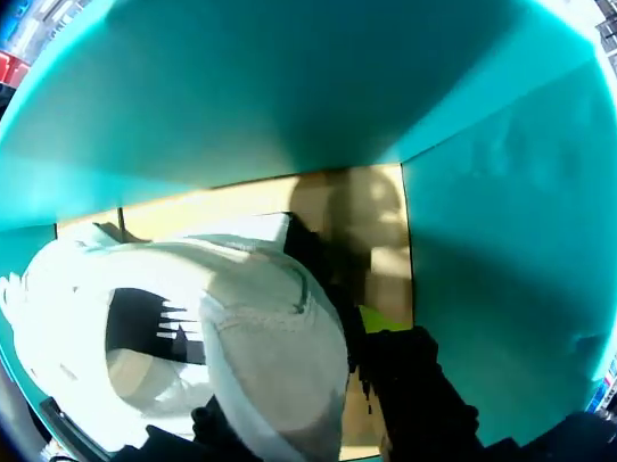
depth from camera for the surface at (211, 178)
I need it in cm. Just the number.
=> 11.9
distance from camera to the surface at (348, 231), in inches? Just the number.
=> 5.7
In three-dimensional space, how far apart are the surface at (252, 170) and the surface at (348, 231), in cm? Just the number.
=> 6.8
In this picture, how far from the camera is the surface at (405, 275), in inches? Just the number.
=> 5.8
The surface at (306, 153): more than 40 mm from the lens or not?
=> Yes.
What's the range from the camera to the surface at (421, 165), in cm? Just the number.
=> 11.3
